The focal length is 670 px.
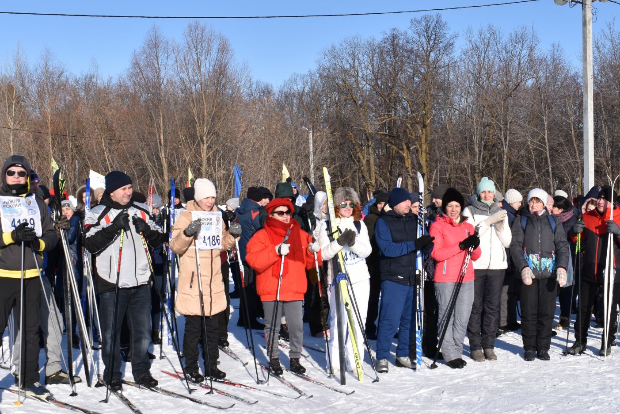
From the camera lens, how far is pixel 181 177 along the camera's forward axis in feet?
116

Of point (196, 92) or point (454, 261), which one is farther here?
point (196, 92)

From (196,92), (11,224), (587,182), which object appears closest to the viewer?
(11,224)

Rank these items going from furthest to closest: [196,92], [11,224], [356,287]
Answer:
1. [196,92]
2. [356,287]
3. [11,224]

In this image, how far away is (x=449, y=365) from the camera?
739 centimetres

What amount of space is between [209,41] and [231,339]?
2833 cm

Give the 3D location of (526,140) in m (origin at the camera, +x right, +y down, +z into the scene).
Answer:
(12.14, -3.71, 37.22)

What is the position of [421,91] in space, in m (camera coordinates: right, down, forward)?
(6.88, -7.11, 41.01)

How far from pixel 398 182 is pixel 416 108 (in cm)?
3335

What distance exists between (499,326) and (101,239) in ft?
17.2

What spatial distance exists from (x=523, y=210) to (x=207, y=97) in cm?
2909

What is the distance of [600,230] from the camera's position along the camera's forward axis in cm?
764

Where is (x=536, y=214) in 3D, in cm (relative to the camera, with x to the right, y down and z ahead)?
(262, 9, 767)

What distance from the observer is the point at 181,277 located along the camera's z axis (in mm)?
6639

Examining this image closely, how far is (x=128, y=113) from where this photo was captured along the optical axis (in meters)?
38.8

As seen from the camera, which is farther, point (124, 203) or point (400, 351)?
point (400, 351)

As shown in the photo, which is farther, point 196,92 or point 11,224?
point 196,92

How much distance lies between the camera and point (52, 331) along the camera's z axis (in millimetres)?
6524

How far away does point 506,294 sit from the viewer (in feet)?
30.5

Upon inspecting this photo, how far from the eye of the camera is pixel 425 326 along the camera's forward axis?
7876 mm

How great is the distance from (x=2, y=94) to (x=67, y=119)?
4206 mm

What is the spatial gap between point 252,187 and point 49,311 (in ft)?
11.8

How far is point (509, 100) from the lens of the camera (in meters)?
38.2
